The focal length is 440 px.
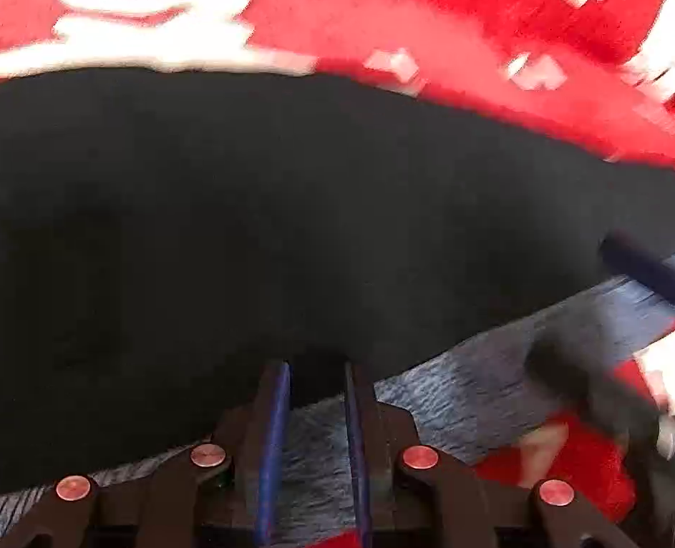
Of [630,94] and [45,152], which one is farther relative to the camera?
[630,94]

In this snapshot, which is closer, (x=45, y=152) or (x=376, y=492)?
(x=376, y=492)

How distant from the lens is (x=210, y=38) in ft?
0.74

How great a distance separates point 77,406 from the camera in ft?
0.34

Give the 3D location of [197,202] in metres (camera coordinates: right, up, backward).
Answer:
(-0.047, 0.024, -0.143)

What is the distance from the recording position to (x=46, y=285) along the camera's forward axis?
114mm

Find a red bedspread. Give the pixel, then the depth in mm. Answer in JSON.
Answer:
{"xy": [187, 6], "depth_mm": 234}

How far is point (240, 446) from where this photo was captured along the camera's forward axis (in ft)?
0.28

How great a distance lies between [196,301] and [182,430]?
0.04 metres

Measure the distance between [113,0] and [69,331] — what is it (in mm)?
233

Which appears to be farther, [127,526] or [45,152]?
[45,152]

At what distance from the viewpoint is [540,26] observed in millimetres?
470

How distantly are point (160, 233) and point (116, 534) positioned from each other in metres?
0.10

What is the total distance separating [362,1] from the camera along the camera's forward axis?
338 mm

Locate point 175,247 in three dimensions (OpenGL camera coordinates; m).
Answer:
(-0.052, 0.008, -0.135)

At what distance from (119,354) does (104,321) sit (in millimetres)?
11

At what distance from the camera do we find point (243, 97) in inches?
6.15

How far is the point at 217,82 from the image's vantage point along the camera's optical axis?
0.16 m

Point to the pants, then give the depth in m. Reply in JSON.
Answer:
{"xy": [143, 270], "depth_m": 0.129}
